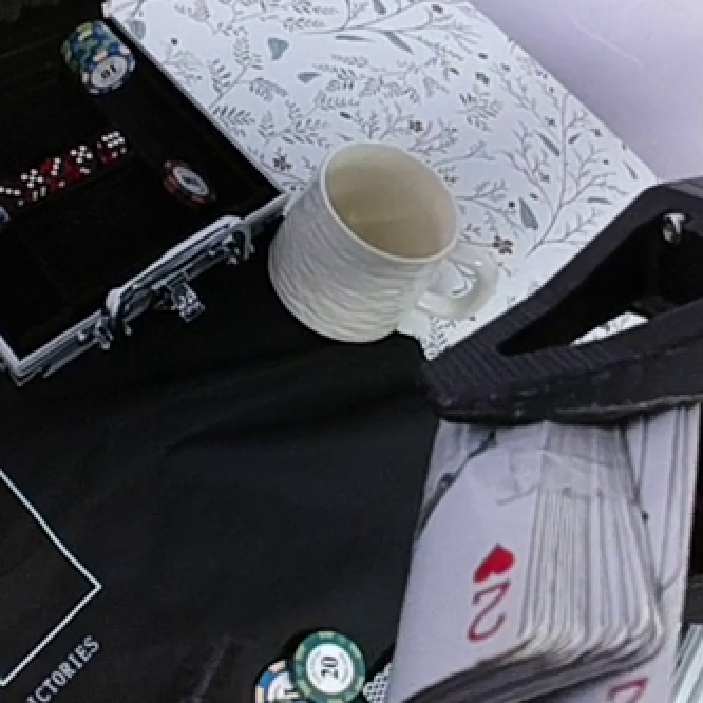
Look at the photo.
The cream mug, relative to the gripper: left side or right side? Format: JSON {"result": "left"}
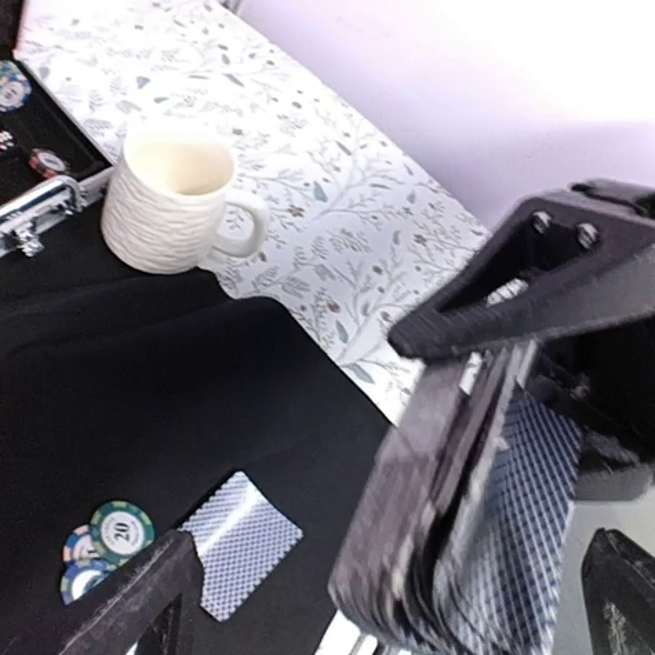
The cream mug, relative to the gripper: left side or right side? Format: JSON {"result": "left"}
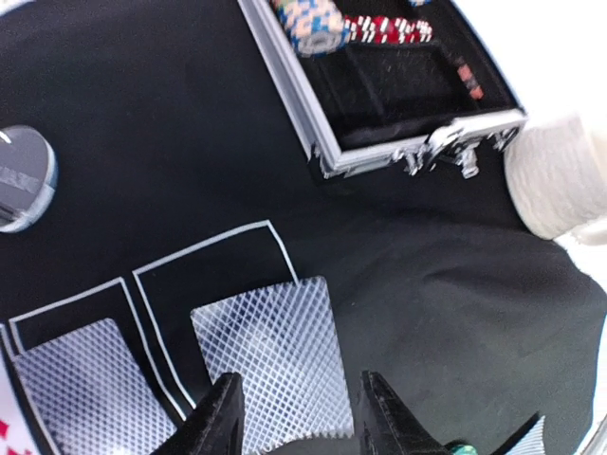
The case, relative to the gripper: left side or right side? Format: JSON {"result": "right"}
